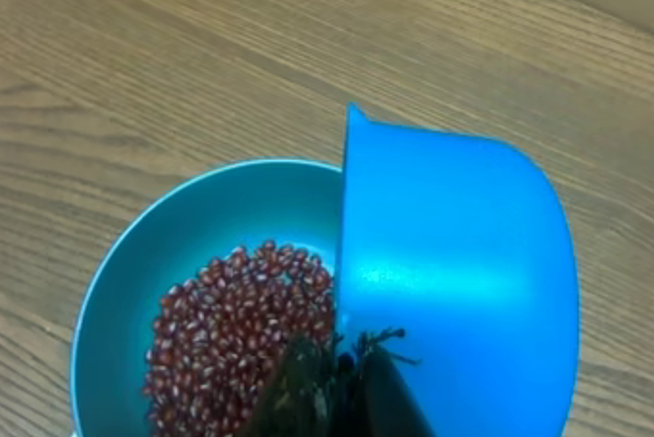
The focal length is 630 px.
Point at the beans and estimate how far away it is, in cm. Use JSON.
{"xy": [224, 351], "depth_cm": 29.8}
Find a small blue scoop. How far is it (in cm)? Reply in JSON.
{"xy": [458, 274], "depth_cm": 10.3}
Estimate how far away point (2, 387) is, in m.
0.328
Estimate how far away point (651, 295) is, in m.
0.392
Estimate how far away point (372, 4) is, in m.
0.459
